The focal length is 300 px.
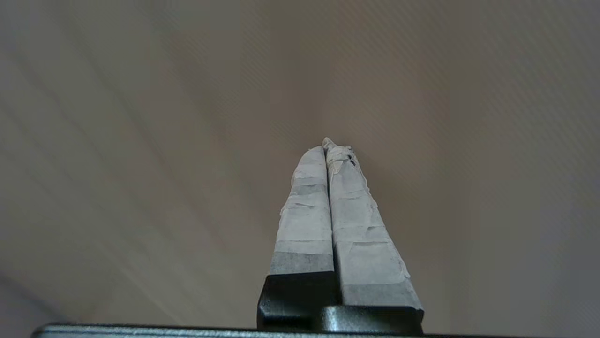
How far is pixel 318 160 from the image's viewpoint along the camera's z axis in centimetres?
12.9

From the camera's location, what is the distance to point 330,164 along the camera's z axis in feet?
0.41
